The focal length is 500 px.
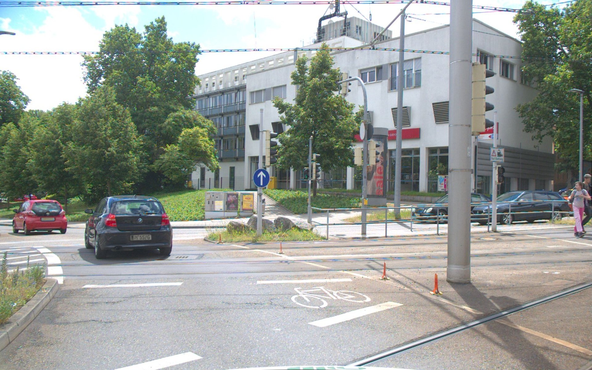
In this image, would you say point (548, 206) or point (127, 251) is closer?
point (127, 251)

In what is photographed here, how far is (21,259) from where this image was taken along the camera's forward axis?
13.1 meters

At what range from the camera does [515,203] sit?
21802 mm

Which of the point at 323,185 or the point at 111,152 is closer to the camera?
the point at 111,152

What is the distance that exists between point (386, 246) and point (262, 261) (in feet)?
12.7

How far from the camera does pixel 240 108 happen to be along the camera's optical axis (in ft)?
222

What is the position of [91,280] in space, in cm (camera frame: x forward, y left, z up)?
(943, 397, -177)

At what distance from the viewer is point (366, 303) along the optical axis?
6870 millimetres

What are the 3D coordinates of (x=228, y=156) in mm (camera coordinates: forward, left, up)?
(70014, 10261, 3481)

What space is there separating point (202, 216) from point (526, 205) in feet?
58.3

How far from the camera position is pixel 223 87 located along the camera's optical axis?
7112 centimetres

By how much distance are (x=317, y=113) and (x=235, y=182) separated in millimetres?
36831

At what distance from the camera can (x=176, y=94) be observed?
56981 millimetres

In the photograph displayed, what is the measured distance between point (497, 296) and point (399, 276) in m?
2.17

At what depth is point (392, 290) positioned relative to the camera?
773 centimetres

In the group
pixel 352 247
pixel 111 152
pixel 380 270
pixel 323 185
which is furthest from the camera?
pixel 323 185

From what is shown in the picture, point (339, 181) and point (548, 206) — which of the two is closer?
point (548, 206)

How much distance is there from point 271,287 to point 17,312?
12.7 feet

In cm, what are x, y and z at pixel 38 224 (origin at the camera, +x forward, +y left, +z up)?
(2047, 1078, -165)

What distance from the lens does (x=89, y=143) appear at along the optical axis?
3511 centimetres

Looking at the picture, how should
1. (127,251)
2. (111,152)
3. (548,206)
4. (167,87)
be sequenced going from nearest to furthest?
(127,251), (548,206), (111,152), (167,87)

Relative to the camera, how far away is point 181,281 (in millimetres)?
8863

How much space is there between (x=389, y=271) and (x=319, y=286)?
2044 millimetres
